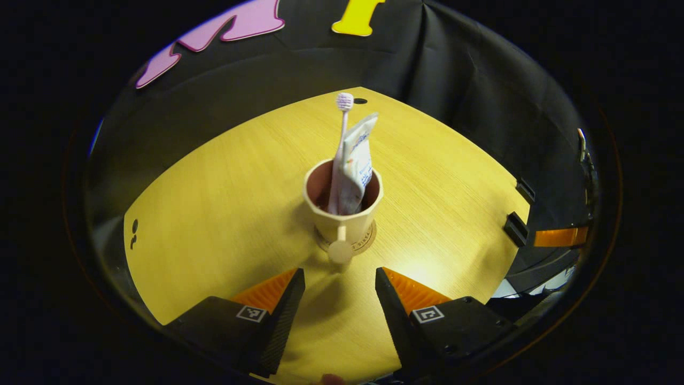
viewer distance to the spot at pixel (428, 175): 303 millimetres.
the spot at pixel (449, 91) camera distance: 505 millimetres.
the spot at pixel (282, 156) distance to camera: 329 millimetres.
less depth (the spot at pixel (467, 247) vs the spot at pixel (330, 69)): The spot at pixel (467, 247).
